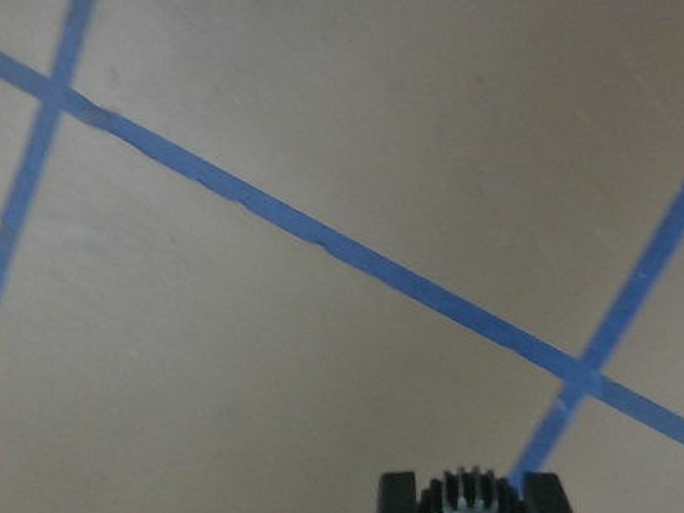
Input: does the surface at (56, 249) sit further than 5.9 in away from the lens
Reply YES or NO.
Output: YES.
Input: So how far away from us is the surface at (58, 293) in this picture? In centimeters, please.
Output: About 34.7 cm from the camera.
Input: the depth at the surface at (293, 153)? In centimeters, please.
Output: The surface at (293, 153) sits about 30.3 cm away.
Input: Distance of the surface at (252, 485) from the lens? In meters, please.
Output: 0.348 m from the camera.
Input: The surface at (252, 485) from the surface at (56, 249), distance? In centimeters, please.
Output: Somewhere around 13.4 cm.
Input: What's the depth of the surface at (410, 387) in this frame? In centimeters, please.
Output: Somewhere near 31.7 cm.
